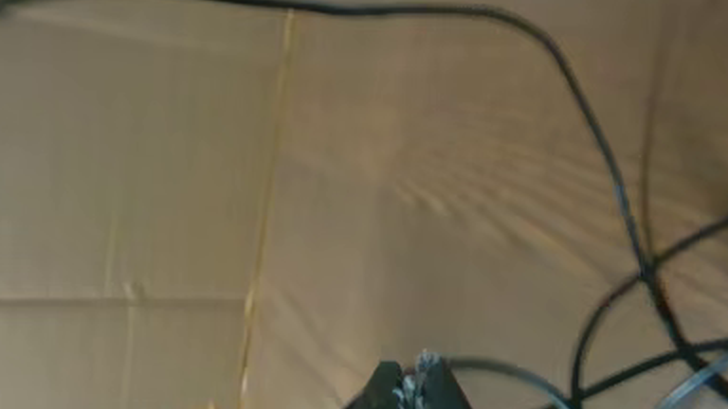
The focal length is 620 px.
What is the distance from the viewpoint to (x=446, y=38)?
52.6 cm

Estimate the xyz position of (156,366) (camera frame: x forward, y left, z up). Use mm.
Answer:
(961, 317, -248)

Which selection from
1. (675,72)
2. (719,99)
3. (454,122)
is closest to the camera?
(719,99)

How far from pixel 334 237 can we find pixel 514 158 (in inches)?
12.87

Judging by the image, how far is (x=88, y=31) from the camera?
830mm

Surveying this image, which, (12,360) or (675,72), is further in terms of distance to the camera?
(12,360)

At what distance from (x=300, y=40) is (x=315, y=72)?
0.296 feet

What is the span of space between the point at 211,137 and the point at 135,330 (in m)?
0.310

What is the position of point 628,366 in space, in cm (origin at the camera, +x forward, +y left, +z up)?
(33.0, -14.4, -8.8)

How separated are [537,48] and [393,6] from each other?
0.802 feet

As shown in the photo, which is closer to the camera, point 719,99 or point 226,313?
point 719,99

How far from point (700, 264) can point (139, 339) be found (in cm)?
83.7

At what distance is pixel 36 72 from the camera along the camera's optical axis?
81.7 centimetres

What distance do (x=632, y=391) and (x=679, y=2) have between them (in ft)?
0.686

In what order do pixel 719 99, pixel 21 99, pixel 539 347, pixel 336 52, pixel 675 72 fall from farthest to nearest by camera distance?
pixel 21 99, pixel 336 52, pixel 539 347, pixel 675 72, pixel 719 99

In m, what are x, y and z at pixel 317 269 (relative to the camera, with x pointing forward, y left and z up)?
(0.759, 0.056, -0.079)

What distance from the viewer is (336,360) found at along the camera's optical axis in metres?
0.684

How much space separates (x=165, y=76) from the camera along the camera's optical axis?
88.1 cm

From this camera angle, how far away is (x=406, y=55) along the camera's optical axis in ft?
1.936

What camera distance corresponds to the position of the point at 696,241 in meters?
0.298

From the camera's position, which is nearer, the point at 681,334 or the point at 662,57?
the point at 681,334

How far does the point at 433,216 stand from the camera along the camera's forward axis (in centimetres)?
52.4

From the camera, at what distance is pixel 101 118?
859 mm
